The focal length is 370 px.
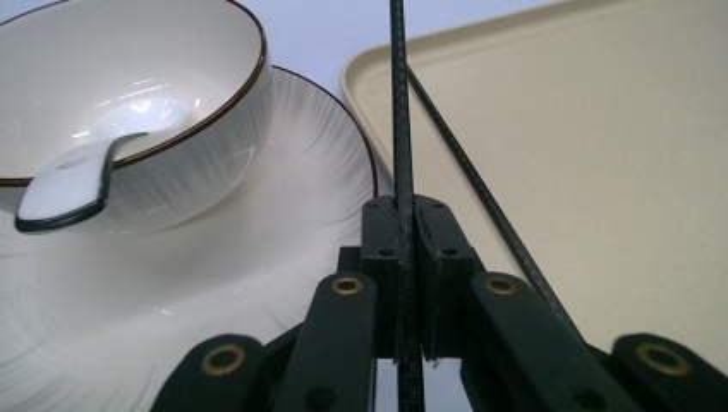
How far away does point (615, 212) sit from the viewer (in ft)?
0.585

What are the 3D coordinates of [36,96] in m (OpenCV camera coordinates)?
(-0.135, -0.045, 0.153)

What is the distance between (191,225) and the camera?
171 millimetres

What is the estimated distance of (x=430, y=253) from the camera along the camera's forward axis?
7.9cm

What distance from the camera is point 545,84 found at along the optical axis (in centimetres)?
23.2

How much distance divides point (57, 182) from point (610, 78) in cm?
28.4

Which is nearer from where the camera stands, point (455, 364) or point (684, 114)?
point (455, 364)

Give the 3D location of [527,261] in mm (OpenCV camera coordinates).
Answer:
(71, 24, 161)

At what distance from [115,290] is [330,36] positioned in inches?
8.21

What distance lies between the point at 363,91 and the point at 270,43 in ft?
0.284

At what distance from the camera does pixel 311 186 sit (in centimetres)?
18.1

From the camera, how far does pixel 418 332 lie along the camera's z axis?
0.084 metres

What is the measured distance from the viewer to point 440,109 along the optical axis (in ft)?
0.721

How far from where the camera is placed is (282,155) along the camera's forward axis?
0.192 m

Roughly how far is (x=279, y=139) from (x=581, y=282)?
0.157 meters

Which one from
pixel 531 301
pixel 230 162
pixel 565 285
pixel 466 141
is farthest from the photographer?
pixel 466 141

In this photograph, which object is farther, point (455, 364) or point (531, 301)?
point (455, 364)
